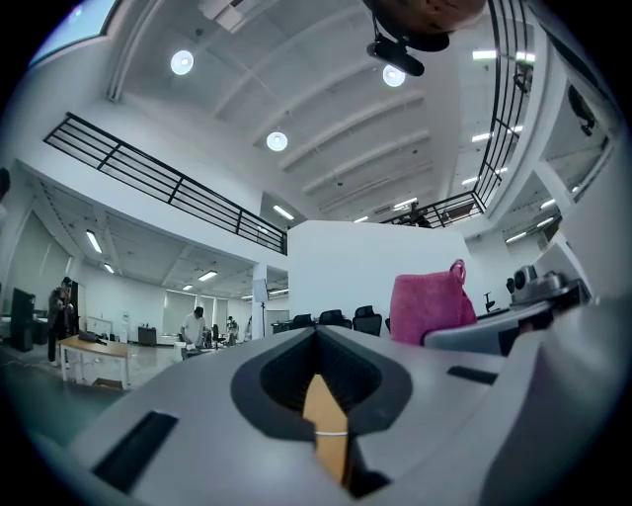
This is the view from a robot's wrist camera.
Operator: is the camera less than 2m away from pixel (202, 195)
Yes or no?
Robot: no
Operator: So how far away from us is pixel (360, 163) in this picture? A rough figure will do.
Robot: 4.7m
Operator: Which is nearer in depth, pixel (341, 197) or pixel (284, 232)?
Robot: pixel (284, 232)
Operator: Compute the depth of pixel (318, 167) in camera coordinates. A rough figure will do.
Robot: 5.0m
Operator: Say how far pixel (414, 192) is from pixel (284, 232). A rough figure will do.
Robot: 6.4m
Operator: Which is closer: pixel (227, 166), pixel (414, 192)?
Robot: pixel (227, 166)
